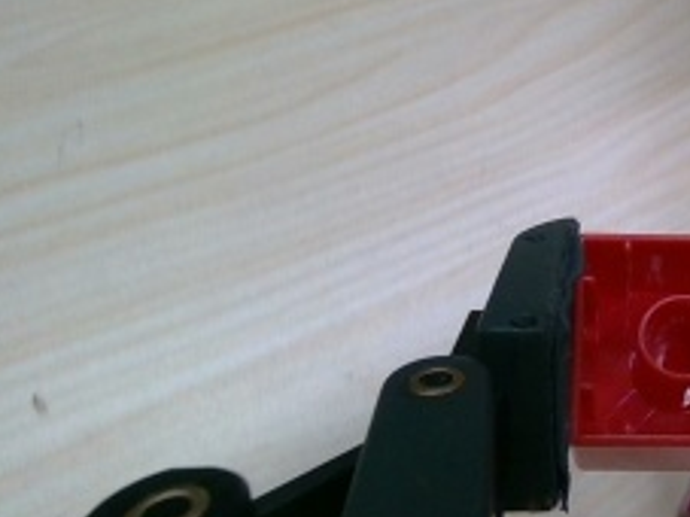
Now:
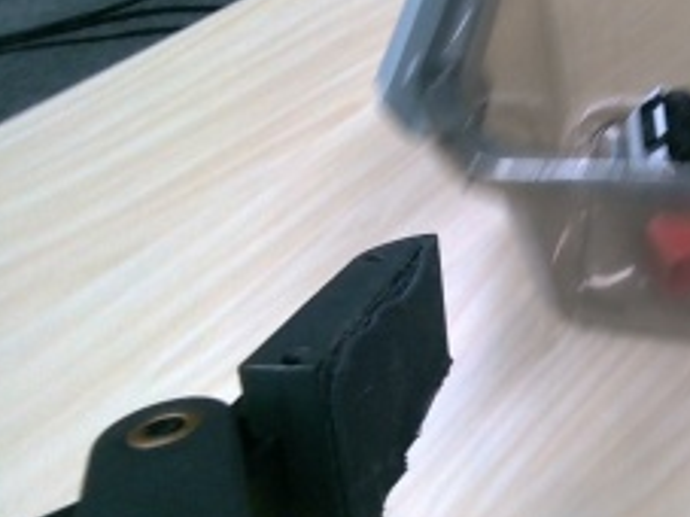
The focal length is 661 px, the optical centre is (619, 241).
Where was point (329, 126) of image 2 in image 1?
out of view
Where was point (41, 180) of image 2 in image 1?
out of view
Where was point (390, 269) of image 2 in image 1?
on the gripper
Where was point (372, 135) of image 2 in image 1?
out of view
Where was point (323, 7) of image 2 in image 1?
out of view
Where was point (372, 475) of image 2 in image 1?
on the gripper
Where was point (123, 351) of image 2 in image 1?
out of view
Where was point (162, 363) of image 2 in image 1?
out of view
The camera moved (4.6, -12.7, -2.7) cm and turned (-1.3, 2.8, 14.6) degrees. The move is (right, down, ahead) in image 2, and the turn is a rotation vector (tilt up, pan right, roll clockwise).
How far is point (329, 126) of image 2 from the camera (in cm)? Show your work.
Same point in image 1: out of view, so can't triangulate
Estimated depth: about 32.6 cm
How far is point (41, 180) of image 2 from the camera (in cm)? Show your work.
Same point in image 1: out of view, so can't triangulate
Estimated depth: about 30.8 cm
